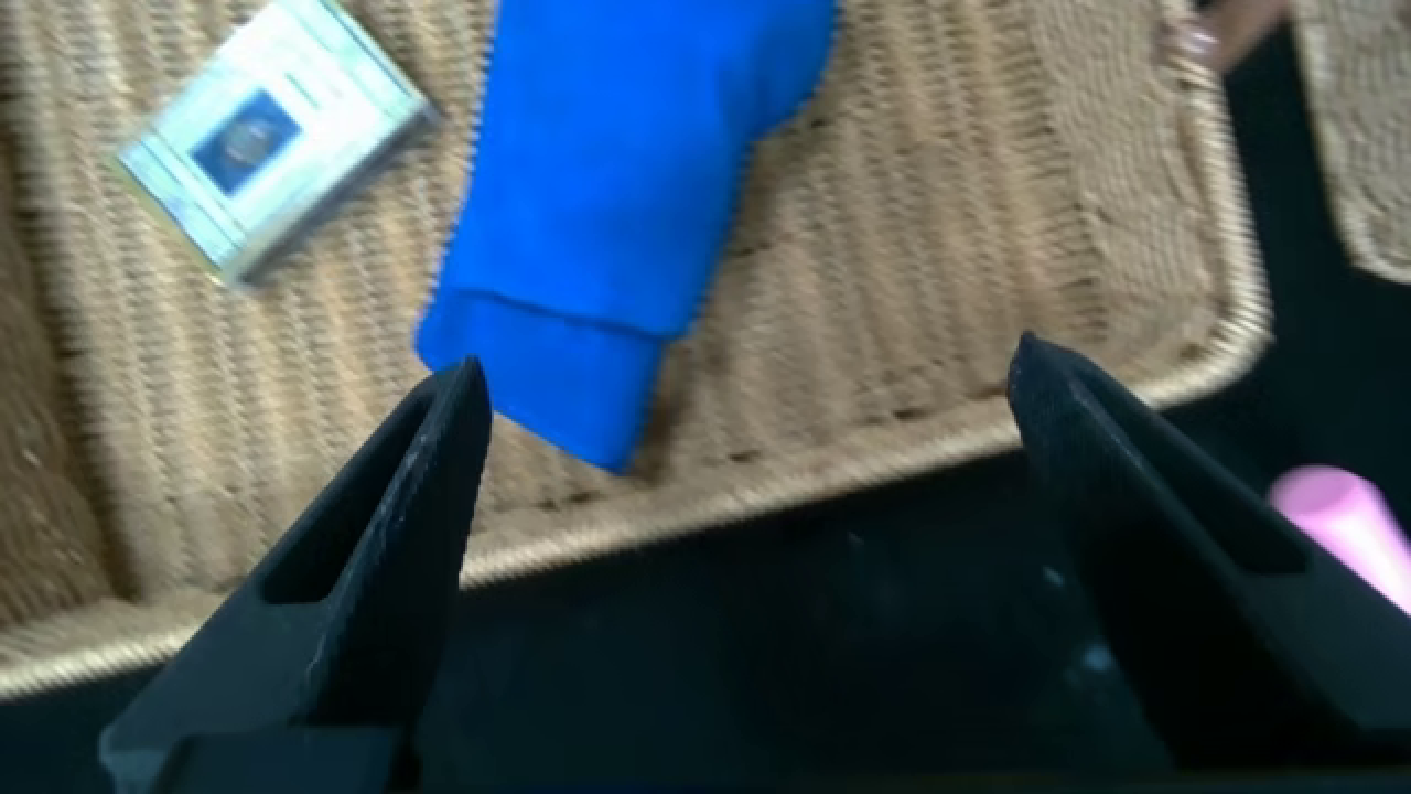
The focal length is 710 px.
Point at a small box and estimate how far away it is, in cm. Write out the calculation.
Location: (296, 111)
Opposite edges: (174, 220), (371, 43)
Size in the image = sqrt((371 - 174)^2 + (220 - 43)^2) = 265 px
True size ≈ 9.2 cm
Depth = focal length * true size / size in the image = 710 * 9.2 / 265 = 24.6 cm
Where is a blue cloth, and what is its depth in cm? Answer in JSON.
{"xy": [640, 87], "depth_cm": 21.1}
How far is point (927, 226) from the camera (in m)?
0.264
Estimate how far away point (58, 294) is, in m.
0.259
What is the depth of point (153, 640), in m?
0.198
